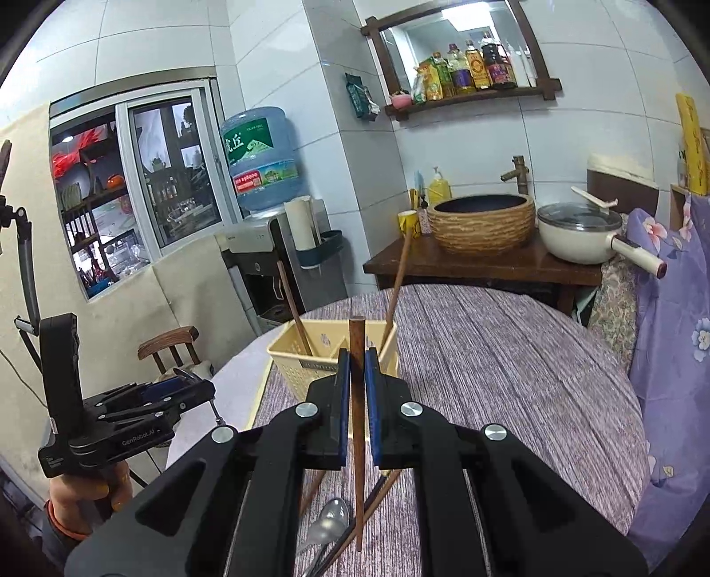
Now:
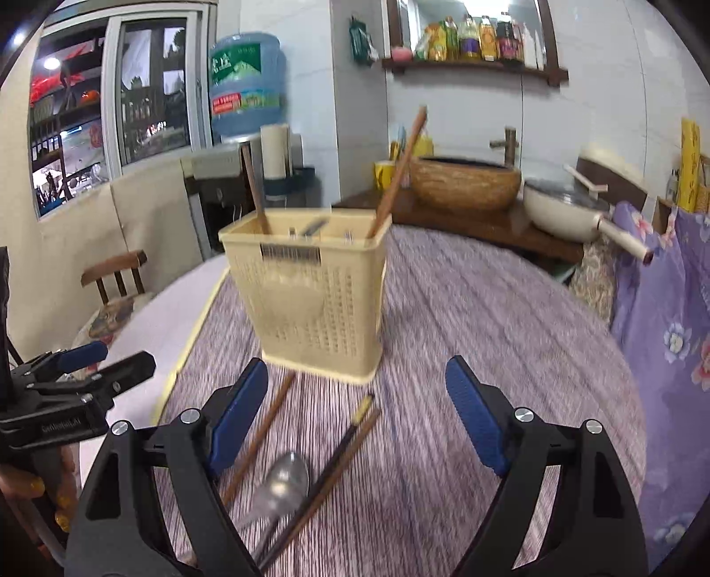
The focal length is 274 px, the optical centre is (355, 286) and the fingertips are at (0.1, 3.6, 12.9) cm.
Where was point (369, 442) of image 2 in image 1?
[394, 489]
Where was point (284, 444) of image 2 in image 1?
[331, 493]
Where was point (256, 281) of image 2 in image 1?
[299, 381]
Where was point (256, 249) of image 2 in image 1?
[296, 362]
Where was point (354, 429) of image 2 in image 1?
[384, 479]
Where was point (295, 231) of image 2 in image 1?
[326, 335]
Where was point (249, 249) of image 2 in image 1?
[290, 361]
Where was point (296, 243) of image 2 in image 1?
[325, 361]
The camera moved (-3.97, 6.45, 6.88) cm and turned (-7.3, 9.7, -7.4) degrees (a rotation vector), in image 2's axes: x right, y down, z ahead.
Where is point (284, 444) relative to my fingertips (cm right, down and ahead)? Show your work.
In image 1: (331, 493)
Lens distortion: too large to triangulate
Depth by eye ≈ 20.6 cm
Right of the camera ≈ -6.3 cm
Down from the camera ≈ 13.9 cm
Offset = (right, down, depth) − fingertips = (-6.3, 13.9, 20.6) − (0.1, 3.6, 12.9) = (-6.4, 10.3, 7.7) cm
Is that point where the fingertips would close? no
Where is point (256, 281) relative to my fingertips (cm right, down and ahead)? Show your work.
In image 1: (299, 381)
Lens distortion: too large to triangulate
Depth by eye ≈ 22.9 cm
Right of the camera ≈ -8.7 cm
Down from the camera ≈ -0.5 cm
Offset = (right, down, depth) − fingertips = (-8.7, -0.5, 22.9) − (0.1, 3.6, 12.9) = (-8.8, -4.1, 10.0) cm
Is that point where the fingertips would close? no
